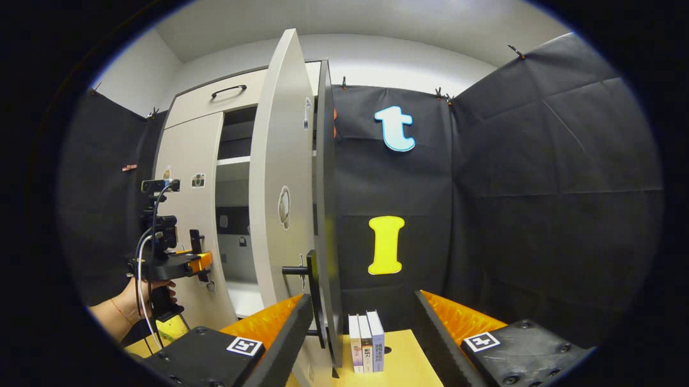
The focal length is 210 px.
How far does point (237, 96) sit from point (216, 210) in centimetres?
48.2

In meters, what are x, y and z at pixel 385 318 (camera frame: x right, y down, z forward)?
(0.183, 0.664, 0.780)

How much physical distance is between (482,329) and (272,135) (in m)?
0.234

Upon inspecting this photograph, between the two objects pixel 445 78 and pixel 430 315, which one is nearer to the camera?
pixel 430 315

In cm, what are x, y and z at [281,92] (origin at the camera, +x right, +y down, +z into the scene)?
(-7.2, -12.8, 19.6)

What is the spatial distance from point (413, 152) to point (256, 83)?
695 millimetres

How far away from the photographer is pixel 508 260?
50.3cm

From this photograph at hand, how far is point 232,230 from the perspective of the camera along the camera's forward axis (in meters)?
0.672

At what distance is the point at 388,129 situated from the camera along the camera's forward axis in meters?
0.850

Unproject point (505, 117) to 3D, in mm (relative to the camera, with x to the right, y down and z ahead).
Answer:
(608, -350, 555)

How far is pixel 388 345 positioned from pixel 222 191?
2.956ft

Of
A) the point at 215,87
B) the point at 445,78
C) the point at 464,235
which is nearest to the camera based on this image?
the point at 215,87

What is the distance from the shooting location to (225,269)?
654 millimetres

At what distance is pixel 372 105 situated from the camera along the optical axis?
876mm

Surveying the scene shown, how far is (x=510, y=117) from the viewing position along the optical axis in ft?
1.738

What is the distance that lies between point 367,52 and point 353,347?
6.060ft

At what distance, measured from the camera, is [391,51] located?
1.198 metres

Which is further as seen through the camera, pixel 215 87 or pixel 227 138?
pixel 227 138

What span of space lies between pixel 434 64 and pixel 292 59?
60.54 inches

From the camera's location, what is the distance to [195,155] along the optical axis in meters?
0.379

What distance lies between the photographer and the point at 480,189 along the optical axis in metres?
0.687

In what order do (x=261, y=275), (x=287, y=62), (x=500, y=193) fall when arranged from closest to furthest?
(x=261, y=275) → (x=287, y=62) → (x=500, y=193)

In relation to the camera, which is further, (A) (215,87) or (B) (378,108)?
(B) (378,108)
